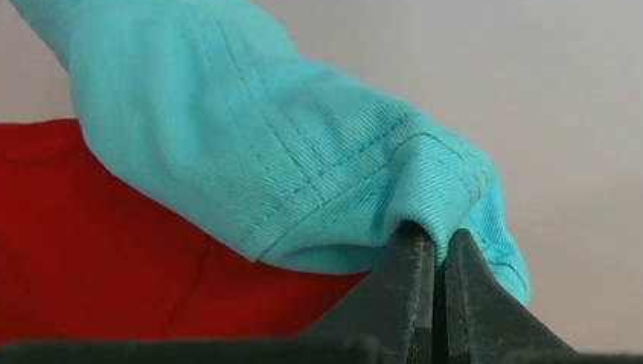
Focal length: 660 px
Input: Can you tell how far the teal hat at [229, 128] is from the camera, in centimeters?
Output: 15.1 centimeters
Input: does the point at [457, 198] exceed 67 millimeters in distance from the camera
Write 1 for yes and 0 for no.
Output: 1
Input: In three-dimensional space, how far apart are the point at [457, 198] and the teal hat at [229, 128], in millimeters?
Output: 53 millimeters
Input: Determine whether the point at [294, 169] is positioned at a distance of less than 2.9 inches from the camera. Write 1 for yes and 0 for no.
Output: 0
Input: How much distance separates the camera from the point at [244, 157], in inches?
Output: 5.8 inches
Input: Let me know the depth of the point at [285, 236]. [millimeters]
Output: 144 millimeters
